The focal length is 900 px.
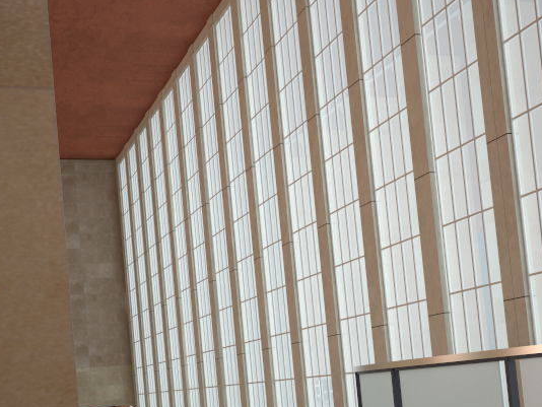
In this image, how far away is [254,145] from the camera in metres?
35.2

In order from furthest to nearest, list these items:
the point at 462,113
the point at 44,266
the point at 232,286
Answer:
the point at 232,286 → the point at 462,113 → the point at 44,266

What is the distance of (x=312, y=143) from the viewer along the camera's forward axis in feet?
96.3

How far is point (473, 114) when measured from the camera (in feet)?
67.9

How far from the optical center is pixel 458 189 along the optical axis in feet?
69.9

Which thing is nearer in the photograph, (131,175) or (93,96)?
(93,96)

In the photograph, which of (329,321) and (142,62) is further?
(142,62)

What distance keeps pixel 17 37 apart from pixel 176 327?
141 ft

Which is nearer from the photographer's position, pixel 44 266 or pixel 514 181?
pixel 44 266

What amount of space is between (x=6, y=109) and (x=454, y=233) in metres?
17.1

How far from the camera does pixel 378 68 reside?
25.3 metres

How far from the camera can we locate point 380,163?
25.2 metres

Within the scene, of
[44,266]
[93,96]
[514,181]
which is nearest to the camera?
[44,266]

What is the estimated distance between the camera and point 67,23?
1555 inches

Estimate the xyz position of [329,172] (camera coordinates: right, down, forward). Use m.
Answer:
(1.84, -0.97, 28.46)

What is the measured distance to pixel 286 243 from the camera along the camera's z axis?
31.7 meters

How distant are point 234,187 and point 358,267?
1199 cm

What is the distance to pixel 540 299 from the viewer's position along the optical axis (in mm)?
18234

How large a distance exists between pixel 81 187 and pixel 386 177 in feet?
127

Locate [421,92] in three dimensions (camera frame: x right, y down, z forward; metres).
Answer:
(3.76, -2.73, 22.69)

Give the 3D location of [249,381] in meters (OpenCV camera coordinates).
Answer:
(-0.92, 7.26, 36.43)

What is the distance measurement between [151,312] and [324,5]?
2828 centimetres

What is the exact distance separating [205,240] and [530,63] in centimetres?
2462
